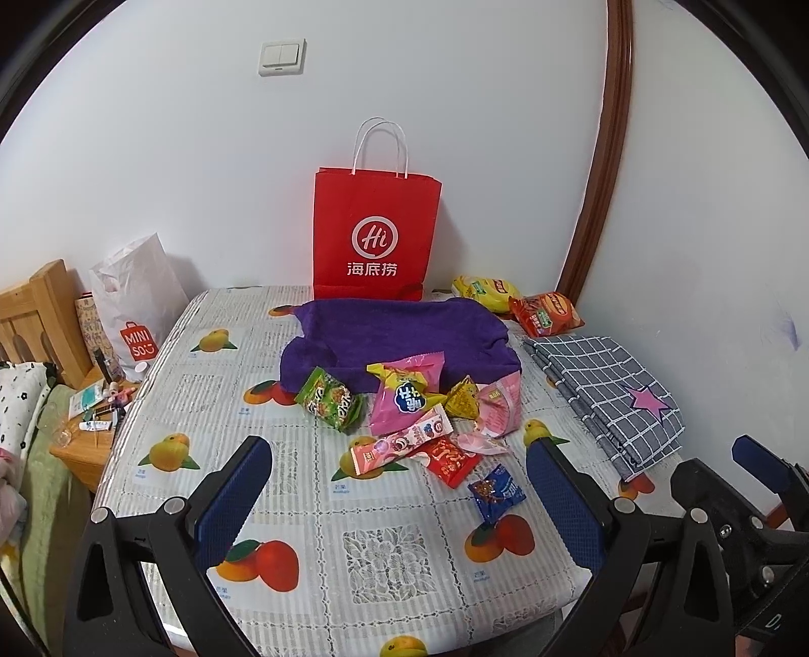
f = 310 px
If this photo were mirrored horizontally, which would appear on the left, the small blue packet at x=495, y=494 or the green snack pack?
the small blue packet
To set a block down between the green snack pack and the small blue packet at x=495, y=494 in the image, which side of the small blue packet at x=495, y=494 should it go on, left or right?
left
